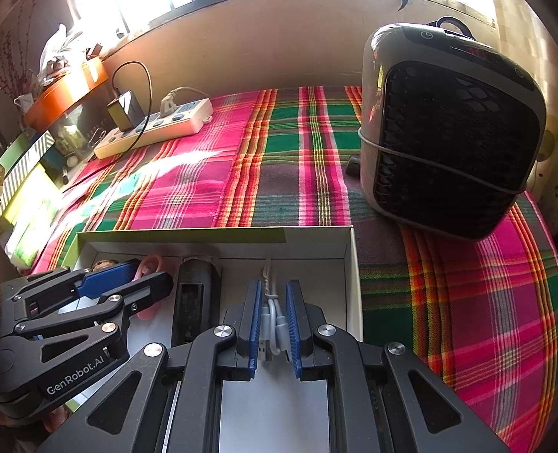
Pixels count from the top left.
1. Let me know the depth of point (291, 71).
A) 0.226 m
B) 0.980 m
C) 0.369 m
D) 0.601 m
C
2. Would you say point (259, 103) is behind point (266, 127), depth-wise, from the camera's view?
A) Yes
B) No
A
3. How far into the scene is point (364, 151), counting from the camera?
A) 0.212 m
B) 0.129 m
B
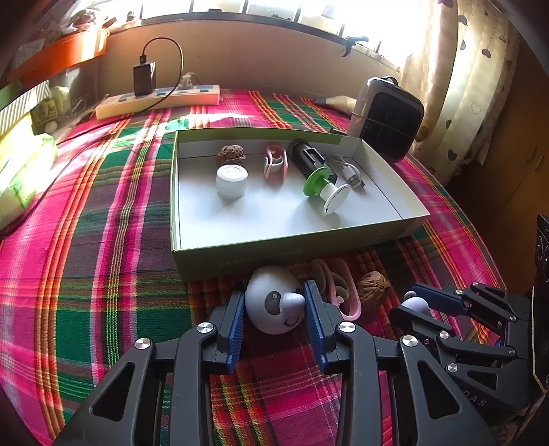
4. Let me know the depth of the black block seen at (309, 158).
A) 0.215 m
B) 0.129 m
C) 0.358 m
A
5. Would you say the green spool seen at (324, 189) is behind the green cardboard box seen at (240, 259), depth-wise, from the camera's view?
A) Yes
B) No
A
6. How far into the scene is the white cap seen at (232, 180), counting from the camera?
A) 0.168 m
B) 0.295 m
A
